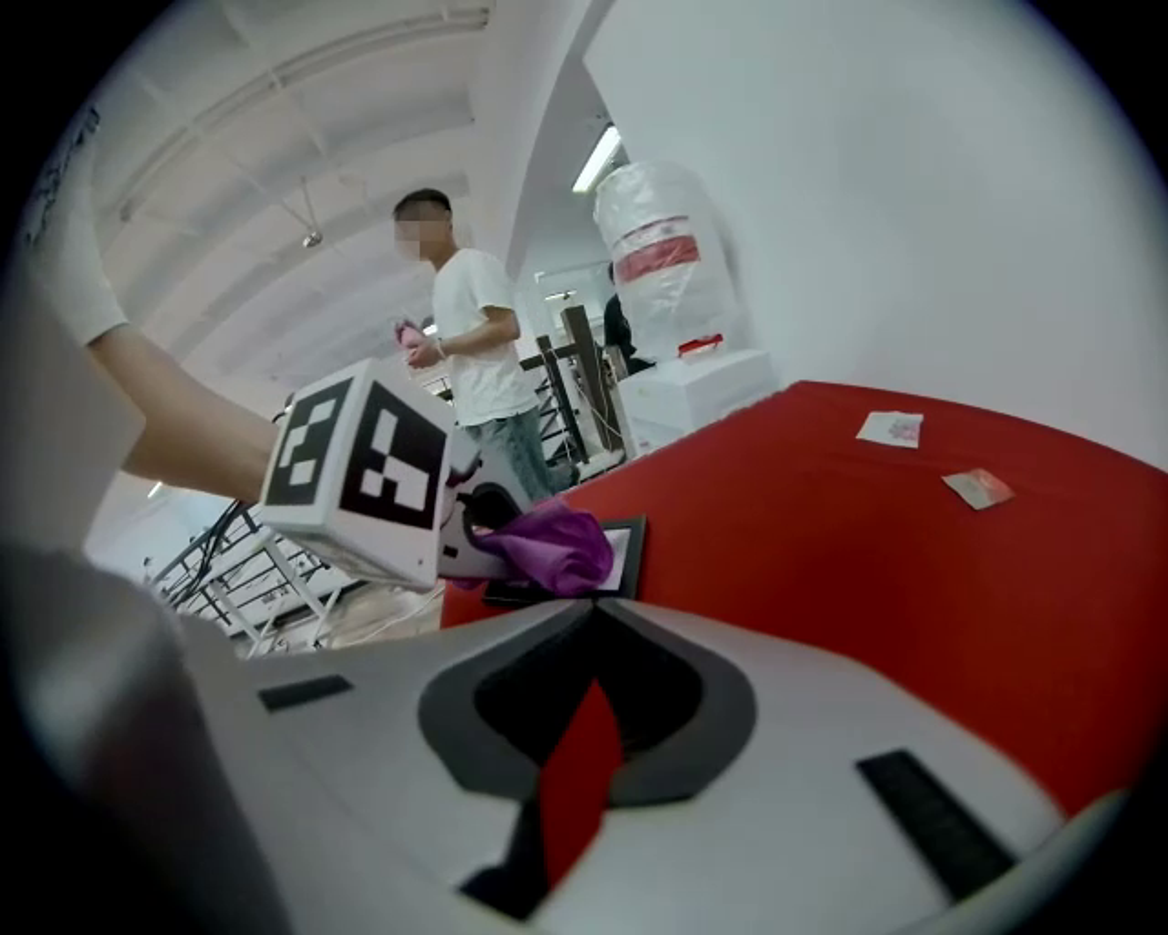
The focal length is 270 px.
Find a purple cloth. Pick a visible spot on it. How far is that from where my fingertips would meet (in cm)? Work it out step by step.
Where the fingertips would meet: pixel (571, 594), depth ~ 10.7 cm
Purple cloth: pixel (557, 546), depth ~ 19.6 cm
Ahead = object depth - fingertip depth = 19.6 - 10.7 = 8.9 cm
Right of the fingertips ~ -1.6 cm
Down from the fingertips ~ 0.7 cm
Total distance = sqrt(ahead**2 + right**2 + down**2) = sqrt(8.9**2 + (-1.6)**2 + 0.7**2) = 9.1 cm
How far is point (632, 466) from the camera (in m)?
0.436
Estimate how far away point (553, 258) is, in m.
3.560
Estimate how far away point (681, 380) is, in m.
0.513
